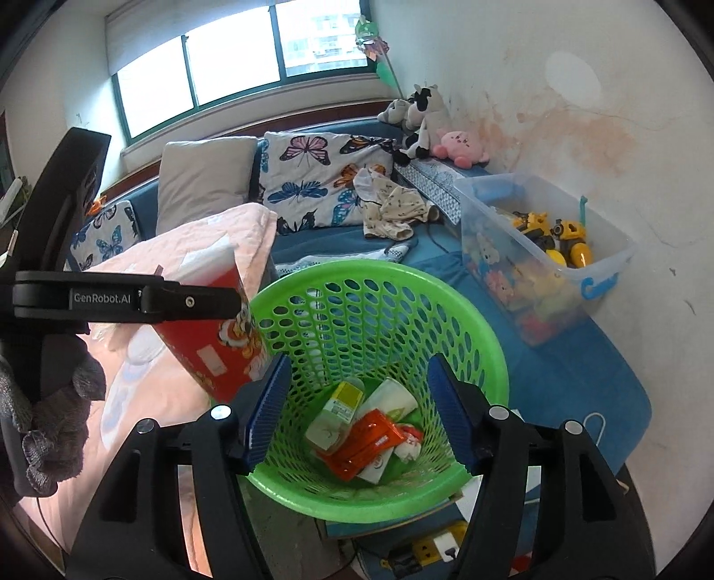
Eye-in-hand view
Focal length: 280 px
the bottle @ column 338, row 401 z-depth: 12.9 inches
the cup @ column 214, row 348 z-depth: 5.9 inches
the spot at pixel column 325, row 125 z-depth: 46.3 inches
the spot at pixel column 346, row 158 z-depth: 42.2 inches
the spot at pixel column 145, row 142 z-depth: 52.9 inches
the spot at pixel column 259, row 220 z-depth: 19.5 inches
